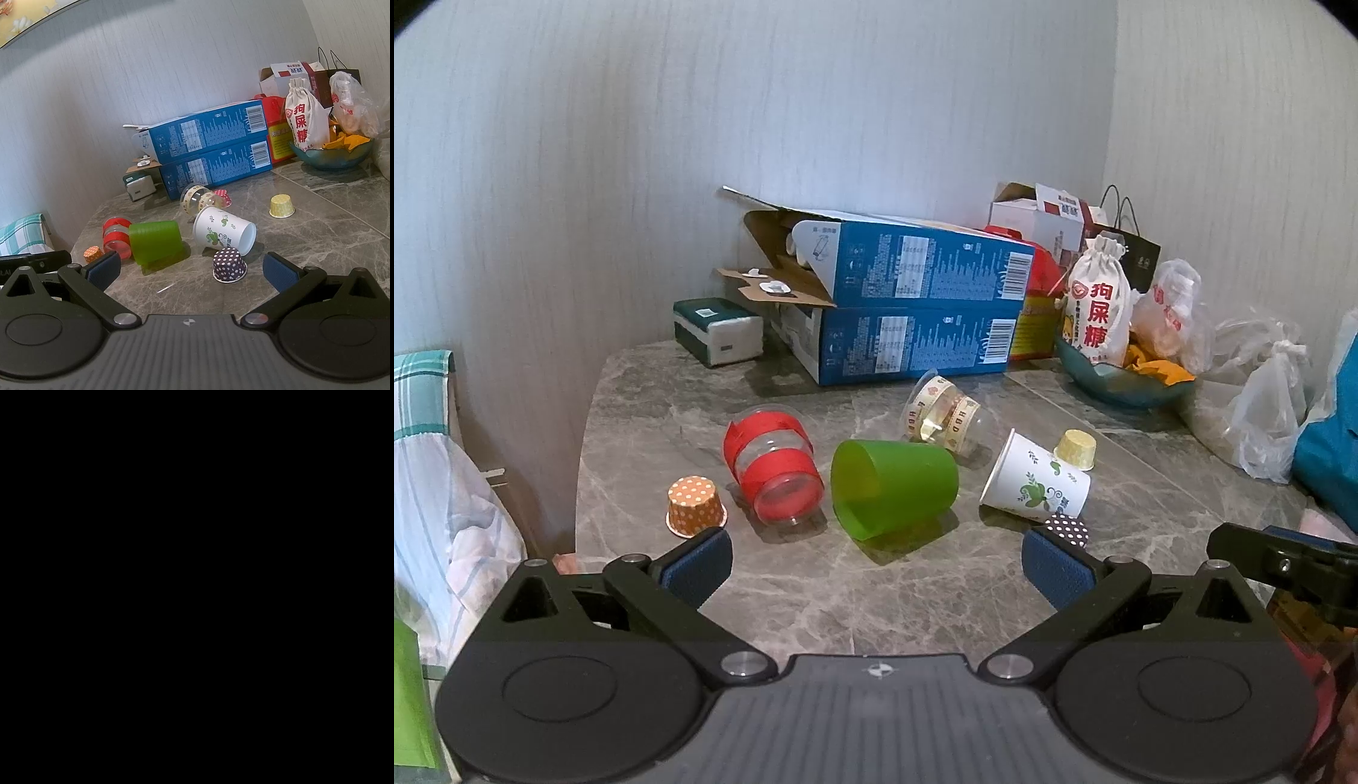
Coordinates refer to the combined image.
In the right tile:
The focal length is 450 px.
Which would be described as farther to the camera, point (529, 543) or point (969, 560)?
point (529, 543)

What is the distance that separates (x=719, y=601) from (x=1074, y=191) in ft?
3.568

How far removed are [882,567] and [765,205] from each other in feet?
1.857

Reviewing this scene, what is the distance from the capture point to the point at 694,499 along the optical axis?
296 mm

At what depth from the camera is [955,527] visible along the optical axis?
0.344m

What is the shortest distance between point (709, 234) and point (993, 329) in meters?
0.443

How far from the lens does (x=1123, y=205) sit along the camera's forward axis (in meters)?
0.880

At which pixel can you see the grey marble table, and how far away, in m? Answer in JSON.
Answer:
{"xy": [817, 591], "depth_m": 0.274}

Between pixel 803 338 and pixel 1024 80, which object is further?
pixel 1024 80

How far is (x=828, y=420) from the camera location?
46.9cm

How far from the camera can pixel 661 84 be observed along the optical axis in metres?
0.441

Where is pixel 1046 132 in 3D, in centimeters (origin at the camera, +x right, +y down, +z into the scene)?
(37.4, -64.8, 77.4)

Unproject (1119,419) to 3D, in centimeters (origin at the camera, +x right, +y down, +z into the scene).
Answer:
(34.1, -1.5, 56.3)

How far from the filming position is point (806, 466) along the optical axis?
0.309 m

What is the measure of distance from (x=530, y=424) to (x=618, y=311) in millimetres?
241

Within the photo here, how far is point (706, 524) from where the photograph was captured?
0.983ft

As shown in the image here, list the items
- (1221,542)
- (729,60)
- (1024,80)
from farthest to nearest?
(1024,80) > (729,60) > (1221,542)

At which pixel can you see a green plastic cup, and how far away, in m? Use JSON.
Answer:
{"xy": [895, 486], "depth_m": 0.294}

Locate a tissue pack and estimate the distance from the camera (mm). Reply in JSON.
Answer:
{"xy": [720, 331], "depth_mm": 539}

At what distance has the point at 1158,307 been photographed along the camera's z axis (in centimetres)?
53.8
